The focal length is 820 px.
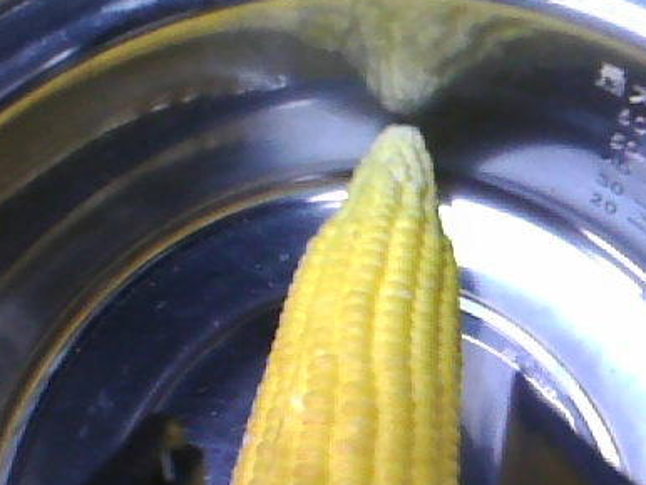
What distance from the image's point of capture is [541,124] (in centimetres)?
19.9

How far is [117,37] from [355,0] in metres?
0.053

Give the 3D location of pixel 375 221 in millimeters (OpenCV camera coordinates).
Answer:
(13, -5, 195)

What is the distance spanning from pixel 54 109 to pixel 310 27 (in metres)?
0.061

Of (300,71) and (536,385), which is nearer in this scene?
(300,71)

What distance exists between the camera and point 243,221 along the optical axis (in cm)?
23.1

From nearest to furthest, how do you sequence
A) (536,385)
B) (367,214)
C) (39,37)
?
(39,37) < (367,214) < (536,385)

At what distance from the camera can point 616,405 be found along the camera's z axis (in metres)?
0.213

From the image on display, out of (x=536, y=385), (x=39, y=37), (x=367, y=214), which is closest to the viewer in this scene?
(x=39, y=37)

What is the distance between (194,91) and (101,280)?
5.8cm

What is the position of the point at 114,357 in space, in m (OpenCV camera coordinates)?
(-0.056, 0.031, 0.224)

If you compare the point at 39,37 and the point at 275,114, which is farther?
the point at 275,114

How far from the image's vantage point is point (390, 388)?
17.1 centimetres

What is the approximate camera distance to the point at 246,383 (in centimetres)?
22.7

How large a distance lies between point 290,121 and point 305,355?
67mm

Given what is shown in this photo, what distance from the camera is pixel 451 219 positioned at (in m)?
0.230

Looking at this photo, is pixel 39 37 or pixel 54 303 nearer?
pixel 39 37

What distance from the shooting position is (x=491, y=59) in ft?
0.621

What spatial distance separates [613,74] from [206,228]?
0.113 metres

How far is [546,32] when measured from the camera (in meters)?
0.177

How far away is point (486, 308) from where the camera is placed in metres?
0.231

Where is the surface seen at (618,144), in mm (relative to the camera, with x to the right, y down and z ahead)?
(67, -22, 188)

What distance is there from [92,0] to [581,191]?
0.407 feet
